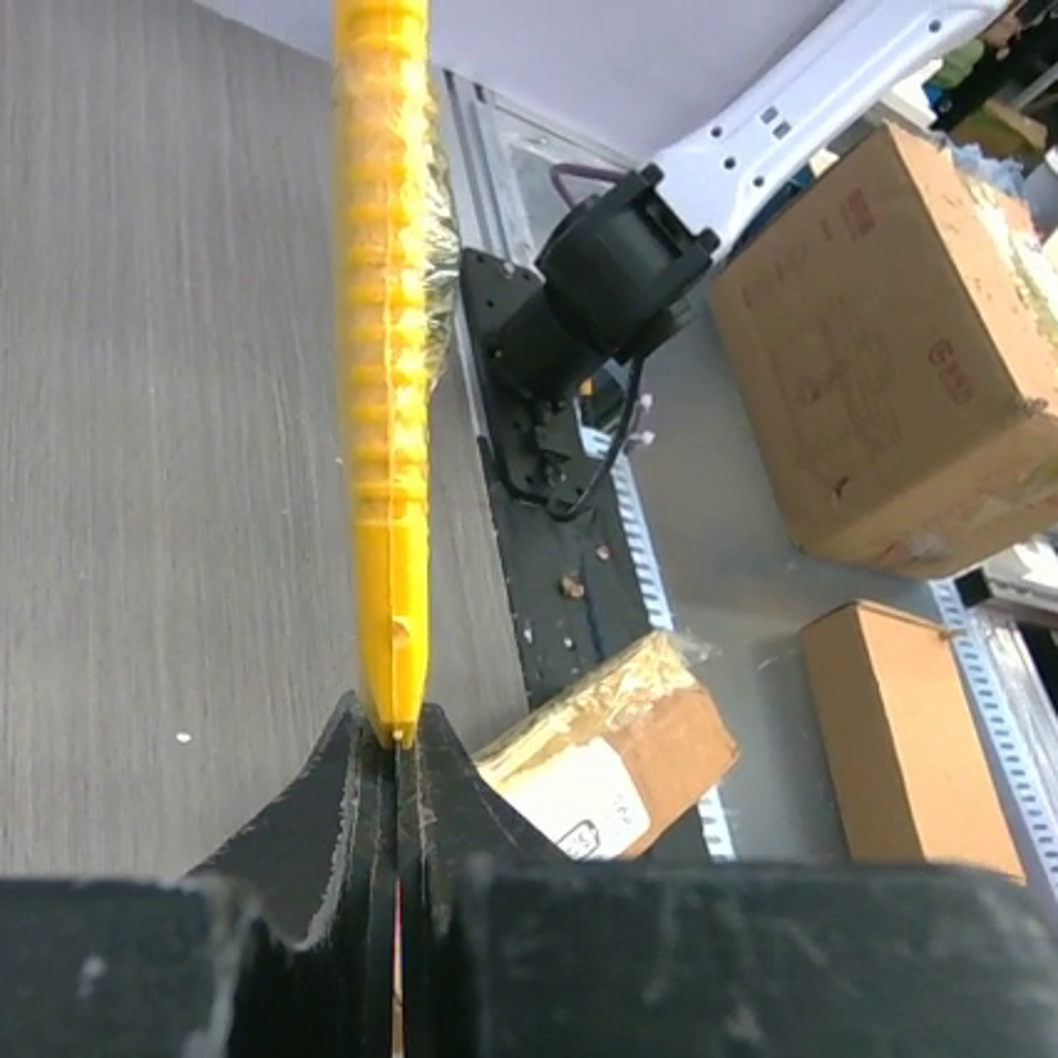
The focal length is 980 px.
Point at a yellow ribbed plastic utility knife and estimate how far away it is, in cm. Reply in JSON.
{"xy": [381, 36], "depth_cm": 9.4}
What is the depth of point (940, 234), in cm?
63.8
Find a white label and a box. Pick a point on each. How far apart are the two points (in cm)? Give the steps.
White label: at (579, 800), depth ≈ 40.4 cm
Box: at (935, 403), depth ≈ 63.3 cm
Gap in the image plane ≈ 34.5 cm
Depth gap = 63.3 - 40.4 = 22.9 cm
Straight-line distance = sqrt(gap in the image plane^2 + depth gap^2) = sqrt(34.5^2 + 22.9^2) = 41.4 cm
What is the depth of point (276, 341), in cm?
54.2
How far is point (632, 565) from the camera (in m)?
0.614
